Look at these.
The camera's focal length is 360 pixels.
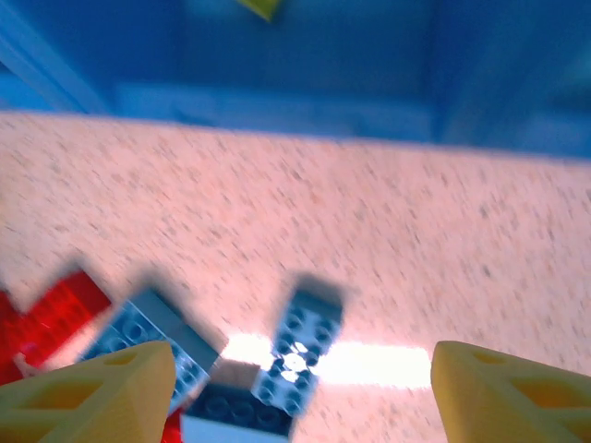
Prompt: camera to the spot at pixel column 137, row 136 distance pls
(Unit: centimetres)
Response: 21.0 cm

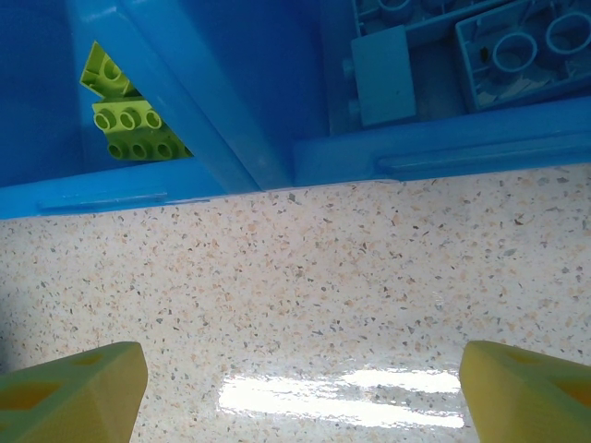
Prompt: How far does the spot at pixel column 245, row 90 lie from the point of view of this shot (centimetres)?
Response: 9.0 cm

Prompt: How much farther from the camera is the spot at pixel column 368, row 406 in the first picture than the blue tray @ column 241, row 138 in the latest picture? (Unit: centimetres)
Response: 11.7 cm

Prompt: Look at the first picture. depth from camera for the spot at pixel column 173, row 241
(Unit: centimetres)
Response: 21.9 cm

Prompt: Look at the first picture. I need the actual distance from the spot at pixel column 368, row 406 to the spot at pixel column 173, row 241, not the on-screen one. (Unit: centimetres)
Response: 15.4 cm

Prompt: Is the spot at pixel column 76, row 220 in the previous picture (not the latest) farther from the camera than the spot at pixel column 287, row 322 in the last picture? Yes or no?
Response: yes

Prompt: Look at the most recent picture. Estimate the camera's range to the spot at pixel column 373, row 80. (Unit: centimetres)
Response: 12.8 cm

